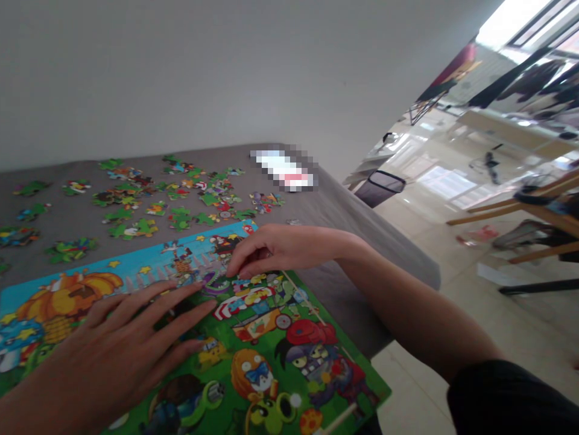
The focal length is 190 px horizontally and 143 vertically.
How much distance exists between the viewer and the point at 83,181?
0.25 metres

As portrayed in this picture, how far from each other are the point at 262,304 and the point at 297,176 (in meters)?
0.30

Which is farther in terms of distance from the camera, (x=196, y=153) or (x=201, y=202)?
(x=196, y=153)

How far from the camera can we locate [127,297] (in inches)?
5.85

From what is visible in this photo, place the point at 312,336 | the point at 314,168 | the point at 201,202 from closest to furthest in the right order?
the point at 312,336
the point at 201,202
the point at 314,168

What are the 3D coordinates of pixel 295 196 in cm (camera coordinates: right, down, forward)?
(0.8, -5.4, 38.0)

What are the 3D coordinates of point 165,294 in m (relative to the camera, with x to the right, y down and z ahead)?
(-0.119, 0.099, 0.168)

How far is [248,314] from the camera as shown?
216mm

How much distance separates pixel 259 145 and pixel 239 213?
258mm

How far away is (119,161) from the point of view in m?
0.30

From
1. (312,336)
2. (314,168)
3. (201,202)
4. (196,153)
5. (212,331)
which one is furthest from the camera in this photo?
(314,168)

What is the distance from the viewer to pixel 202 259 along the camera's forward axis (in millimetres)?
240

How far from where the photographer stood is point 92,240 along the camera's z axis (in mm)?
210

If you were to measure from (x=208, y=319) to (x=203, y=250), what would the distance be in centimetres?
10.6

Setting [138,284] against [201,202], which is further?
[201,202]

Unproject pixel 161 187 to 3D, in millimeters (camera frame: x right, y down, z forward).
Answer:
(-217, -68, 297)

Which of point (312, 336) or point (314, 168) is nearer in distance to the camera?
point (312, 336)

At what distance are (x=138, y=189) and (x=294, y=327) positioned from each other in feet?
1.13

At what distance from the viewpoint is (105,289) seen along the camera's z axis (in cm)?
18.2

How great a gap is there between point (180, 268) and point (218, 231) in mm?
86

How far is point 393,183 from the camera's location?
139.3 centimetres

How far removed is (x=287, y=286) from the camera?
10.06 inches

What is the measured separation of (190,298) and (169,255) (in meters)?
0.08
